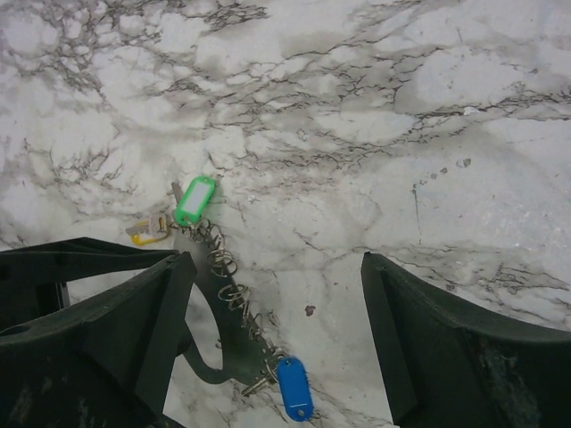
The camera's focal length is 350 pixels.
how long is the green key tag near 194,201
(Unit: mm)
48 millimeters
